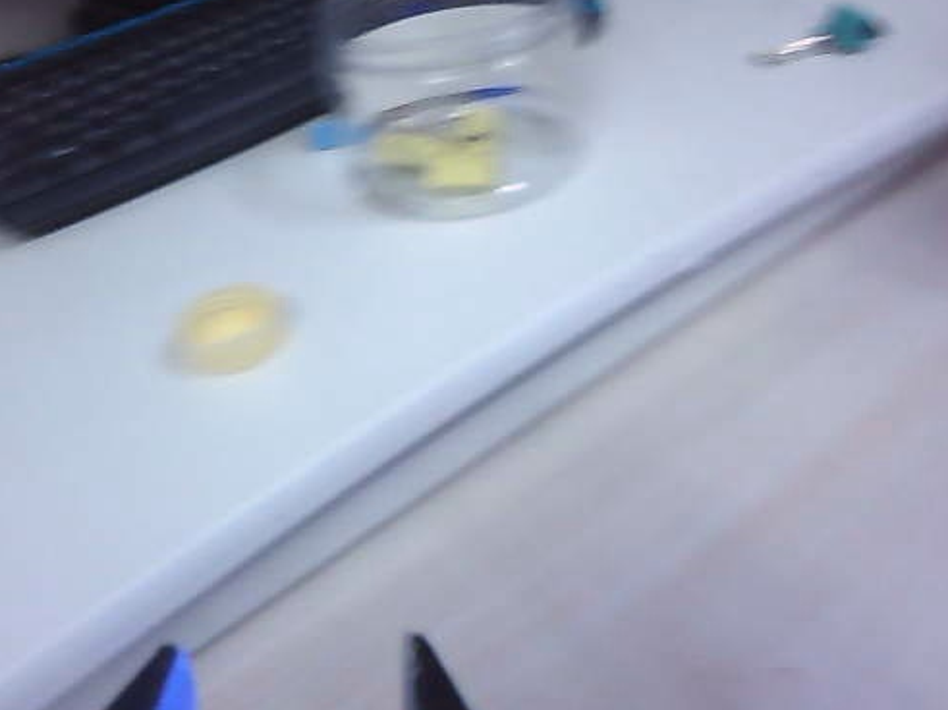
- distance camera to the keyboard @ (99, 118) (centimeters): 40.3
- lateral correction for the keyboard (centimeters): 12.4 to the left
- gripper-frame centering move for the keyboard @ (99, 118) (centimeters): 12.4 to the left / 3.7 down
